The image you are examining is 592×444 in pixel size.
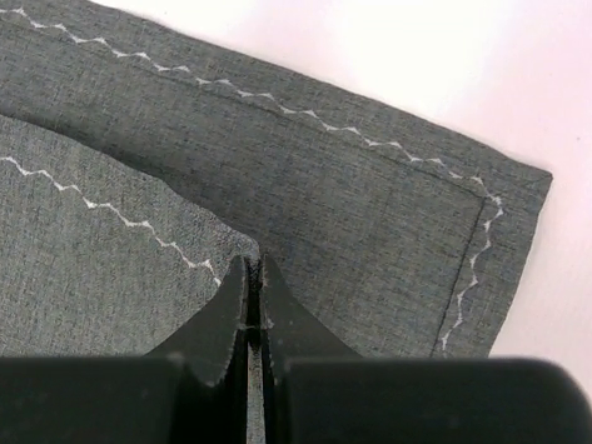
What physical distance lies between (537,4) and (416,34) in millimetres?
66

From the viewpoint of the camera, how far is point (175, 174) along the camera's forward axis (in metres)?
0.243

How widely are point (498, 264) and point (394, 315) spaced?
0.185 feet

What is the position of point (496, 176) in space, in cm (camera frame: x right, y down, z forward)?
(10.0, -2.3, 25.3)

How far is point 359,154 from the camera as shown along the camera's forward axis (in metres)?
0.250

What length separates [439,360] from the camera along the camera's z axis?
3.7 cm

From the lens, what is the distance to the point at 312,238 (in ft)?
0.811

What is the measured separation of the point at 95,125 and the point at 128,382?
23.3cm

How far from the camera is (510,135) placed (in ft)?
0.835

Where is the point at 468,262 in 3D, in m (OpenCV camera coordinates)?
(0.086, 0.020, 0.252)

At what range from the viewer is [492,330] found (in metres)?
0.252

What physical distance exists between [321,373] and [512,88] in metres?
0.258

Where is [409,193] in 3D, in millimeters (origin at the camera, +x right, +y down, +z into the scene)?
(57, -15, 250)

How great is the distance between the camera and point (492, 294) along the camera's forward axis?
0.816 feet

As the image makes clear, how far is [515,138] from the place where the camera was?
0.255 m

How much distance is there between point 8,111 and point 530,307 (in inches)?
11.12

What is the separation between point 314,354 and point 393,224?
176mm

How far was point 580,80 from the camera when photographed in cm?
25.7
